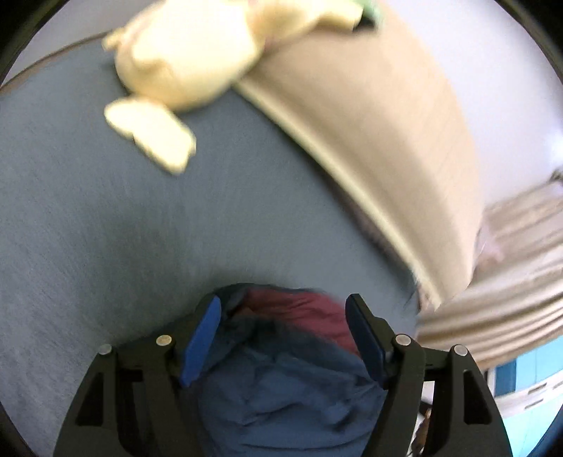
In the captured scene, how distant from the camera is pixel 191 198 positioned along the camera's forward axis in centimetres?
20.3

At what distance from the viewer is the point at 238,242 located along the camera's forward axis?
23.3 centimetres

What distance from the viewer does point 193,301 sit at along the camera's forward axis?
177 millimetres

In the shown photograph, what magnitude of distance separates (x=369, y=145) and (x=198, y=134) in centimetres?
29.6

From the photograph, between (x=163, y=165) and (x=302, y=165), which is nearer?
(x=163, y=165)

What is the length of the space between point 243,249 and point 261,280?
0.137 ft

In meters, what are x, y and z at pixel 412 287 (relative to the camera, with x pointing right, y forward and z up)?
(0.642, 0.885, -0.224)

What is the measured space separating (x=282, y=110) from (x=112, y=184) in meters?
0.32

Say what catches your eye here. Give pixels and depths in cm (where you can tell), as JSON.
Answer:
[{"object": "cream plush toy", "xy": [175, 60]}, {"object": "blue-grey bed sheet", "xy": [105, 218], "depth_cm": 13.4}, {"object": "beige headboard", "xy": [369, 116], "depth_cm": 30.9}, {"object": "striped beige cloth", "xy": [499, 306]}]

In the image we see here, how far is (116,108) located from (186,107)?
84 millimetres

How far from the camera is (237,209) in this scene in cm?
24.5

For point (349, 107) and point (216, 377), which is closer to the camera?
point (216, 377)

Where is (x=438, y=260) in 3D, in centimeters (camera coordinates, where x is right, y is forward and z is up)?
(45.8, 50.0, -5.6)

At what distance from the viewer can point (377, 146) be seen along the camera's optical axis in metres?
0.34

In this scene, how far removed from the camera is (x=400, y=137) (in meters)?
0.32

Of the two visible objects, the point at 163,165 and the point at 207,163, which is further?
the point at 207,163

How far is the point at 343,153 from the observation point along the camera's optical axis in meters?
0.38

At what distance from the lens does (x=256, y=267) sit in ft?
0.80
